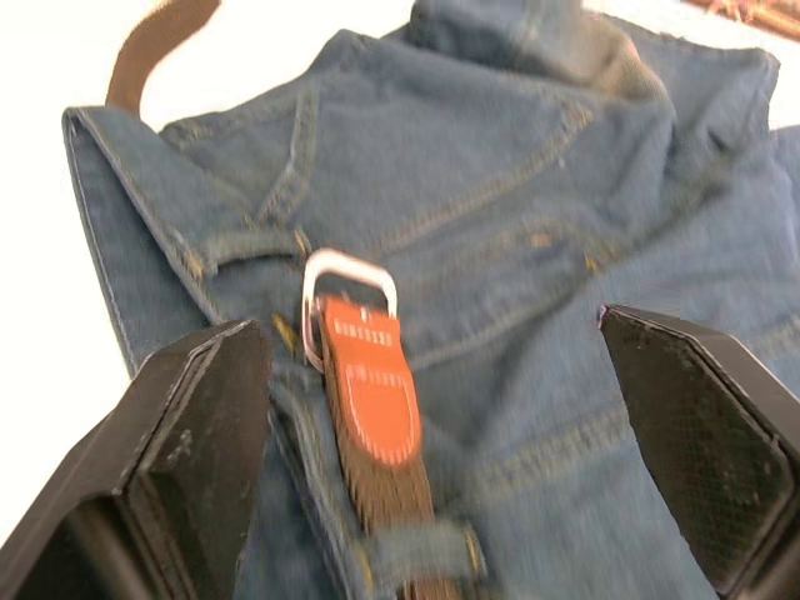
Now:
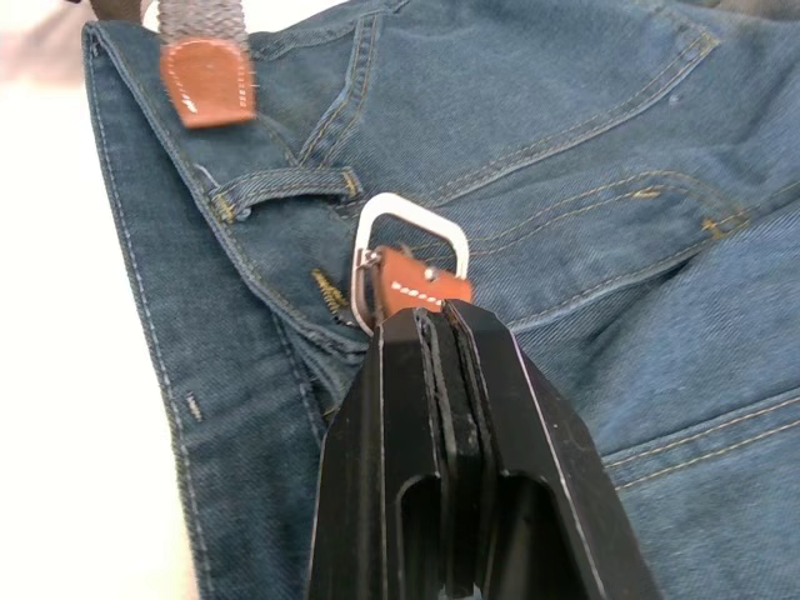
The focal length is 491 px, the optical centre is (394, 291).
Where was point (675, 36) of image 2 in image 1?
[559, 112]
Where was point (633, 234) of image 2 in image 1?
[531, 272]
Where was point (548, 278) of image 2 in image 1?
[465, 311]
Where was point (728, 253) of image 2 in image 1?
[603, 284]
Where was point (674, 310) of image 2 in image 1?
[563, 331]
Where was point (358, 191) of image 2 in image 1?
[306, 248]
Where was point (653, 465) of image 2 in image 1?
[550, 449]
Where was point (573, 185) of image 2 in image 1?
[483, 236]
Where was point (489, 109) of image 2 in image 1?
[413, 174]
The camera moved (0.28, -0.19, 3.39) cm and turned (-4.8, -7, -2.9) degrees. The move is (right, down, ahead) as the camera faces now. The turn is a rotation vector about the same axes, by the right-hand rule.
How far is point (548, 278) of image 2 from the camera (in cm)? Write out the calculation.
Match in image 1: (465, 311)
Lens distortion: small
Without the rotation = (465, 311) rotated by (4.8, 7, 2.9) degrees = (528, 275)
Parallax in x = 528 − 548 = -20 px
Pixels from centre = 528 − 394 = 134 px
Depth = (focal length × move right − pixels from centre × move ahead) / parallax = (491 × 0.28 − 134 × 3.39) / (-20) = (137.48 − 454.26) / (-20) = -316.78 / (-20) = 15.8 cm
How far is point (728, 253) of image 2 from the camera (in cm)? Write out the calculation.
Match in image 1: (603, 284)
Lens distortion: too large to triangulate
Estimated depth ≈ 15.7 cm
